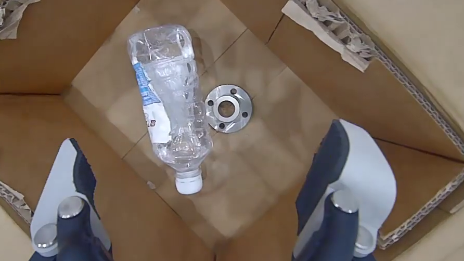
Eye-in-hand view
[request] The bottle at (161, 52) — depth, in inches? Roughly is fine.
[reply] About 10 inches
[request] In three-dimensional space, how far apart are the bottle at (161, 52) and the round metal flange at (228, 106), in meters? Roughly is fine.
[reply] About 0.10 meters
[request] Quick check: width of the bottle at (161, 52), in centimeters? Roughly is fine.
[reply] About 6 centimeters
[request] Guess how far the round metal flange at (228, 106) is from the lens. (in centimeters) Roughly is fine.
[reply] About 29 centimeters
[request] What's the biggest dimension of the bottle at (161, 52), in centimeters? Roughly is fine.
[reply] About 18 centimeters
